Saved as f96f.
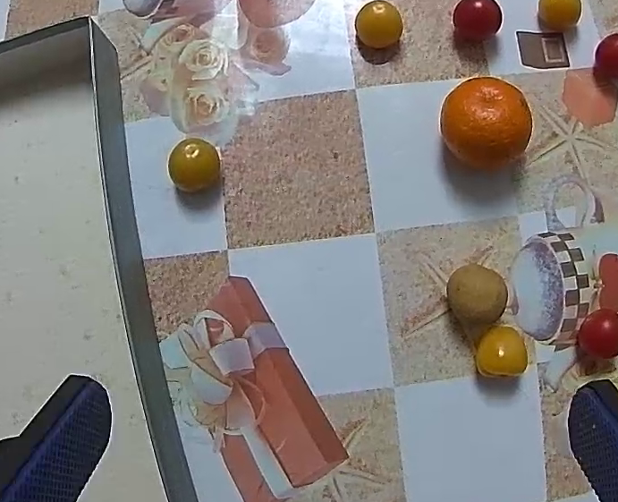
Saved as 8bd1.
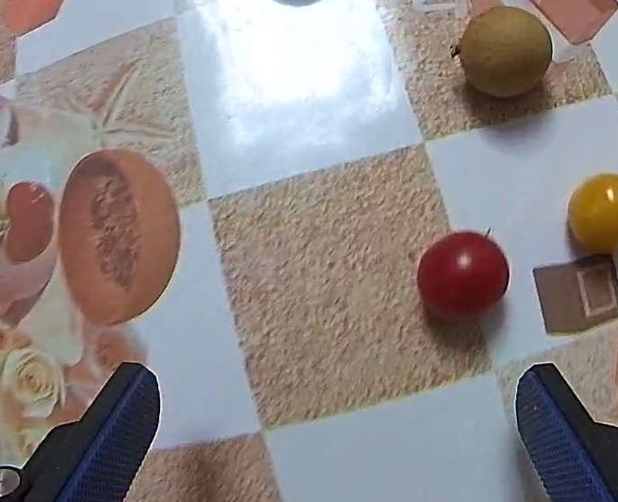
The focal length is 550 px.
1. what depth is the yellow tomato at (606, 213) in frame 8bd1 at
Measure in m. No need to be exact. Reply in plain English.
The yellow tomato at (606, 213) in frame 8bd1 is at a depth of 0.13 m.
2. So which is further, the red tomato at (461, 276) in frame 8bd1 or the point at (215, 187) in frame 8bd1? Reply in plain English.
In terms of distance to the camera, between the red tomato at (461, 276) in frame 8bd1 and the point at (215, 187) in frame 8bd1 the larger belongs to the point at (215, 187) in frame 8bd1.
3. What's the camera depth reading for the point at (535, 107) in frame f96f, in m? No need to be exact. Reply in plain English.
The point at (535, 107) in frame f96f appears at a camera distance of 0.23 m.
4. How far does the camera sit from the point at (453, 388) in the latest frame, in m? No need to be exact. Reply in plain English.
From where the picture was taken, the point at (453, 388) in the latest frame is about 0.14 m away.
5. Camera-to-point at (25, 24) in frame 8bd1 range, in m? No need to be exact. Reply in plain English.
Along the camera's viewing axis, the point at (25, 24) in frame 8bd1 is 0.18 m out.
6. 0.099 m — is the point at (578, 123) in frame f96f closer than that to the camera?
No
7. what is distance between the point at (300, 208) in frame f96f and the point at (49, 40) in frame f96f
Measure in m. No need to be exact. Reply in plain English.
distance from the point at (300, 208) in frame f96f to the point at (49, 40) in frame f96f is roughly 0.15 m
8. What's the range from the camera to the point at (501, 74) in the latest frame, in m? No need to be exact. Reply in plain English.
The z-distance from the camera to the point at (501, 74) in the latest frame is 0.14 m.
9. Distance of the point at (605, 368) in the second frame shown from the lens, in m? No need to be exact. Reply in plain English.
The camera sees the point at (605, 368) in the second frame shown at a depth of 0.14 m.
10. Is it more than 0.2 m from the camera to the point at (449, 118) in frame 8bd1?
No
